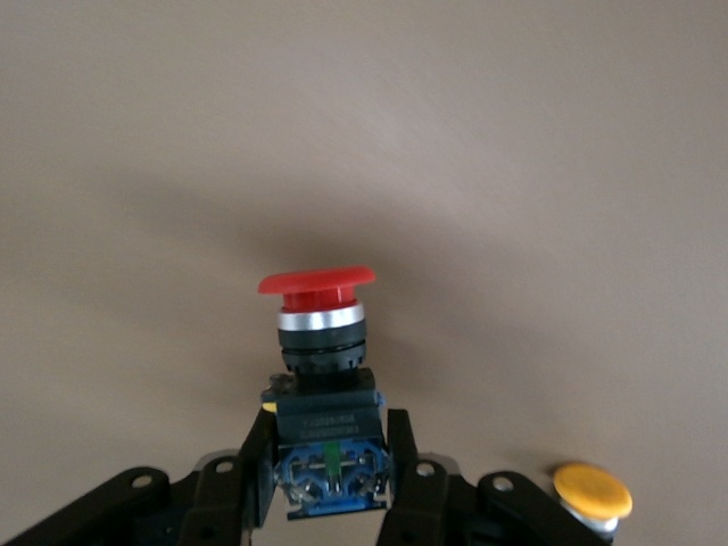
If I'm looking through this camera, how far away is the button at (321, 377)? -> approx. 140 mm
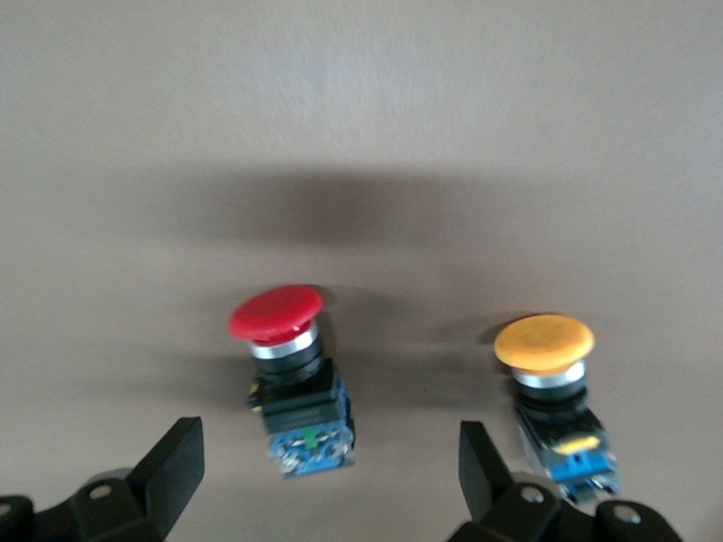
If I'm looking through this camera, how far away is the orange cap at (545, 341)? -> approx. 183 mm
